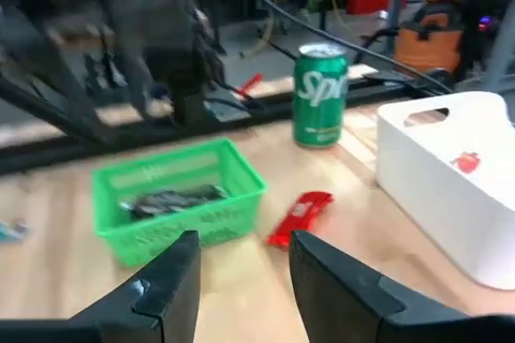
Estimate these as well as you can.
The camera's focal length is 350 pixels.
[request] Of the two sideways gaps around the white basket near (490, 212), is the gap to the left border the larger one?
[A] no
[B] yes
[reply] [B] yes
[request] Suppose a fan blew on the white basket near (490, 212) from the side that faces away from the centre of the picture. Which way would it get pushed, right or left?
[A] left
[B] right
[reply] [A] left
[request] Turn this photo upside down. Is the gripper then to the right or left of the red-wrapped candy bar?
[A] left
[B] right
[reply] [B] right
